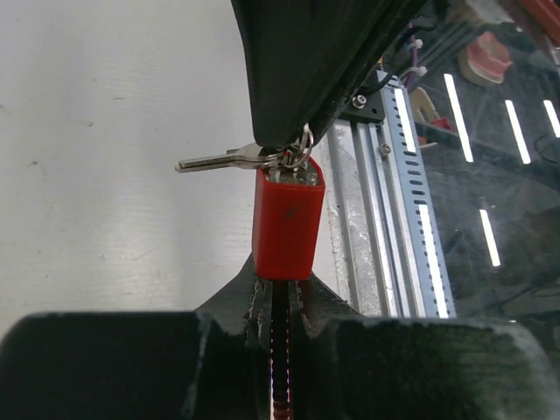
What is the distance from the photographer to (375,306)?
289 millimetres

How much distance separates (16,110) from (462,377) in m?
0.277

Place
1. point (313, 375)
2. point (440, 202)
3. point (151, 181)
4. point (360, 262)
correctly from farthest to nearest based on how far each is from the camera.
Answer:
point (440, 202), point (360, 262), point (151, 181), point (313, 375)

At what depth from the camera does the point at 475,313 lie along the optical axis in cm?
33.3

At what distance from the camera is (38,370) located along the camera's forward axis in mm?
31

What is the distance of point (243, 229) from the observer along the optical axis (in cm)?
25.8

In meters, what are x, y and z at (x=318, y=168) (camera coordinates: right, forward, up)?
(0.011, 0.099, 0.013)

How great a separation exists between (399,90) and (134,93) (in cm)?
28.4

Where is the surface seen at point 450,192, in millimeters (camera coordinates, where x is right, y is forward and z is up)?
(185, 372, 23)

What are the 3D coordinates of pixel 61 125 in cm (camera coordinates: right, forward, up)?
(-14.6, 22.7, 5.9)

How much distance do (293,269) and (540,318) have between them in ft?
1.340

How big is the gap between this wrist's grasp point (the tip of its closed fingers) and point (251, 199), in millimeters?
124

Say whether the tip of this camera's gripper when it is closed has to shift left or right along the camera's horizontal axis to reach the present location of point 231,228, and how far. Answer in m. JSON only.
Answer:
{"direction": "left", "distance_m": 0.036}

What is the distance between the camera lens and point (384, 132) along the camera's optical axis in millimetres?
357

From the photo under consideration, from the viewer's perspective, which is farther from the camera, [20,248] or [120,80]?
[120,80]

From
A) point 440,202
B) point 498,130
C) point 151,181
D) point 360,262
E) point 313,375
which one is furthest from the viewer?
point 498,130

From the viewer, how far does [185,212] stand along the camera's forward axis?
0.244 m

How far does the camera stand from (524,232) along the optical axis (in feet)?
1.341

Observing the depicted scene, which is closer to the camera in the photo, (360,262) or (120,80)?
(120,80)

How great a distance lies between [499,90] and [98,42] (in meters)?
0.513

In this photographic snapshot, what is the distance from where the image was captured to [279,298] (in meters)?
0.096

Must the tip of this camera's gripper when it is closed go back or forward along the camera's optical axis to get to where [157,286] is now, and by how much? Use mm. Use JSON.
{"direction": "forward", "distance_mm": 72}

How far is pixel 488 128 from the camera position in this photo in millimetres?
446

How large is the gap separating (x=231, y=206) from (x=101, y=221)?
0.292 ft

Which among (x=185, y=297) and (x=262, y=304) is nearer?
(x=262, y=304)

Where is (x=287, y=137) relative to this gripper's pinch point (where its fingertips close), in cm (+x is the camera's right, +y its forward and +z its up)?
(0.2, -5.4, 3.9)

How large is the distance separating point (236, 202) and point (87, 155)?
10.7 centimetres
